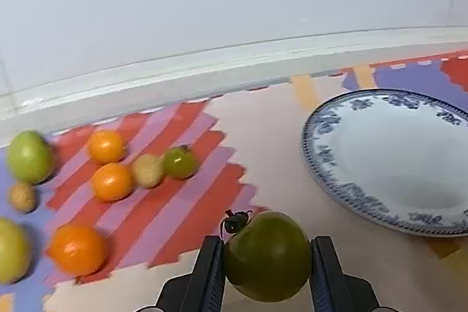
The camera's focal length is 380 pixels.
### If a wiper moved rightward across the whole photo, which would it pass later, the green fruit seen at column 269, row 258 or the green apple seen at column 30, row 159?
The green fruit

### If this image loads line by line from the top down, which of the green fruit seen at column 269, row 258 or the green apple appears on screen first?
The green apple

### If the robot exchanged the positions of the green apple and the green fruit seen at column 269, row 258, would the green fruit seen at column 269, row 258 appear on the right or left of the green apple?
Left

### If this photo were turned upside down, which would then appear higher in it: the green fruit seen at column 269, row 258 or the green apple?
The green fruit

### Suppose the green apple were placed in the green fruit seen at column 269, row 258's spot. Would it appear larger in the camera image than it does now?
Yes

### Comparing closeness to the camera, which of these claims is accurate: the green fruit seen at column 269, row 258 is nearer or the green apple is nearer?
The green fruit is nearer

